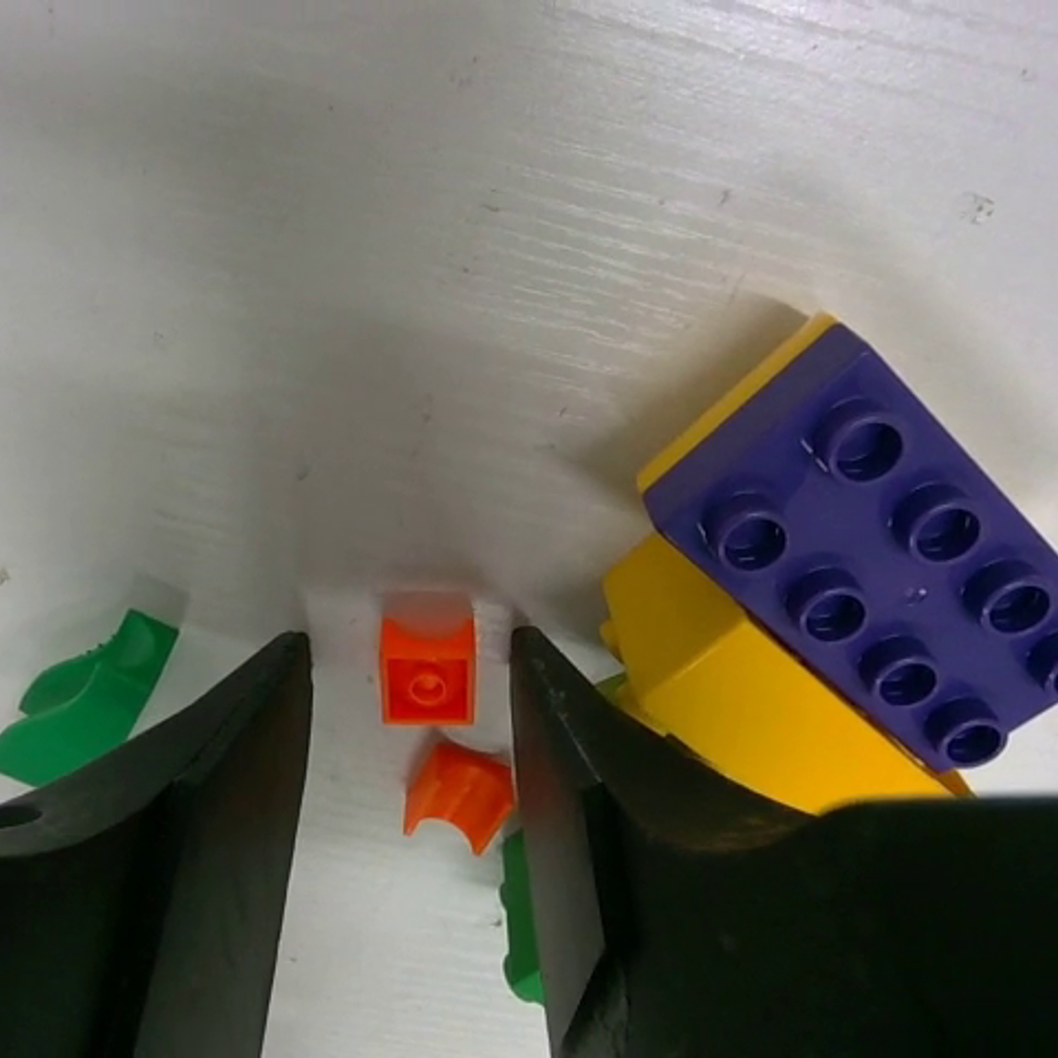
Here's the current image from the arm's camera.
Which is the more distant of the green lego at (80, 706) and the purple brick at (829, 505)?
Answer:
The green lego is farther.
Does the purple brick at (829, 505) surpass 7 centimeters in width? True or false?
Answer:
false
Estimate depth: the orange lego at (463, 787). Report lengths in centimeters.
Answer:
16.2 centimeters, roughly.
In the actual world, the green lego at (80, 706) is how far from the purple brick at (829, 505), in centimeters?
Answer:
I get 11.3 centimeters.
